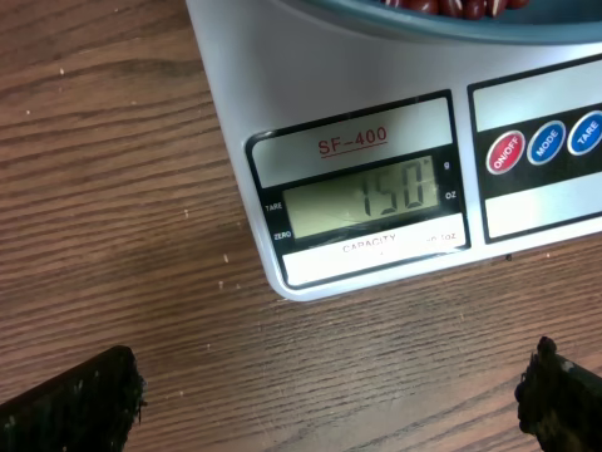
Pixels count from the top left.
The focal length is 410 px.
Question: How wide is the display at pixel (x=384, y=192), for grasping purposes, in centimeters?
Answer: 1.7 cm

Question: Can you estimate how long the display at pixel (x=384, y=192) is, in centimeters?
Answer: 5.1 cm

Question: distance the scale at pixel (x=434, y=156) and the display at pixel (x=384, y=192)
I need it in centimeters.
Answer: 2.1 cm

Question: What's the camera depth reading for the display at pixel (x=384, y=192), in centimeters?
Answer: 13.9 cm

